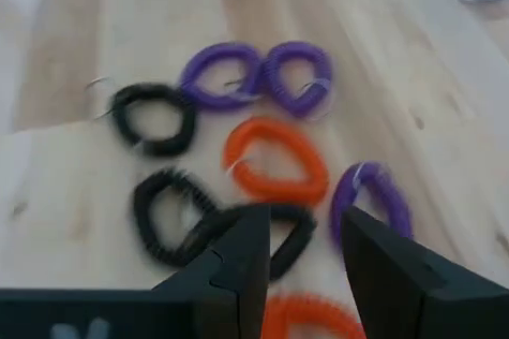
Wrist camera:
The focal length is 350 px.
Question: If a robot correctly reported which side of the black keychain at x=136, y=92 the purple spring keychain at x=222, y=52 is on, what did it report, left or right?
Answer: Right

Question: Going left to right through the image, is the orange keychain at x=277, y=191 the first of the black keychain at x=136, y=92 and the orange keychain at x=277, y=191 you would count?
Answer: No

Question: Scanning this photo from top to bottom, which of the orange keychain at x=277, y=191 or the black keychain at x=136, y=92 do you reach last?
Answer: The orange keychain

